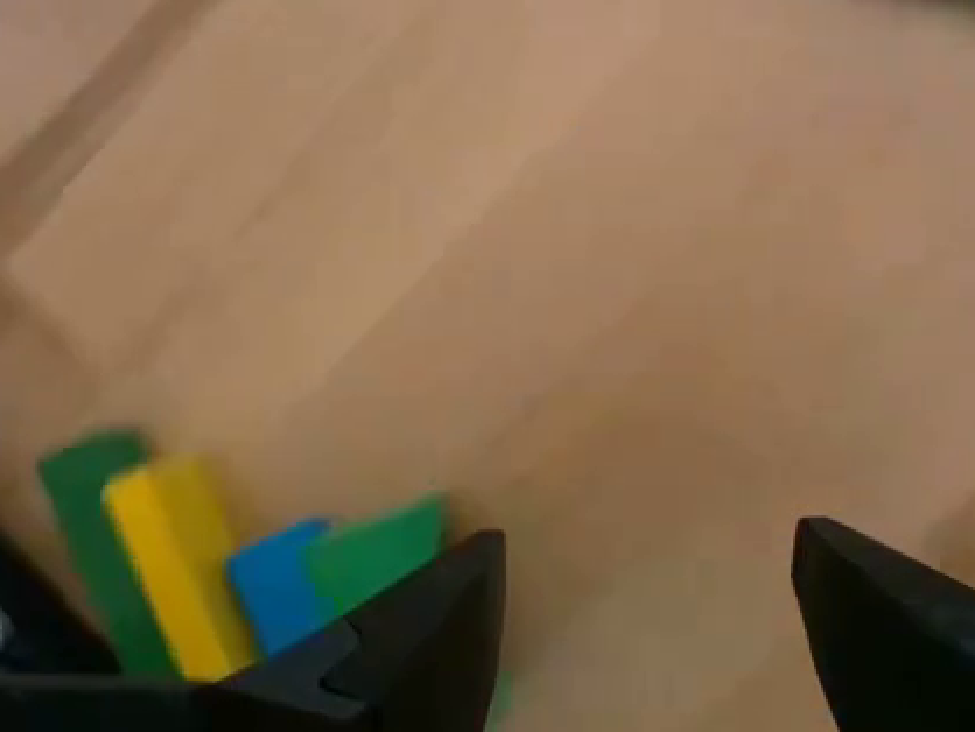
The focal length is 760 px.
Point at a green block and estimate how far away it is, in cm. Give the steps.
Pixel: (374, 551)
Edges: (316, 585), (442, 515)
Span in the image = √((442 − 316)² + (585 − 515)²) = 144 px
Real span ≈ 3.9 cm
Distance from the camera = focal length × real span / span in the image = 760 × 3.9 / 144 = 20.6 cm
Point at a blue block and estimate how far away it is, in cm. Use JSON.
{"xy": [285, 609], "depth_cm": 20.6}
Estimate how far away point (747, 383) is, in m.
0.199
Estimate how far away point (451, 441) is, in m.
0.211
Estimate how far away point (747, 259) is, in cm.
19.6
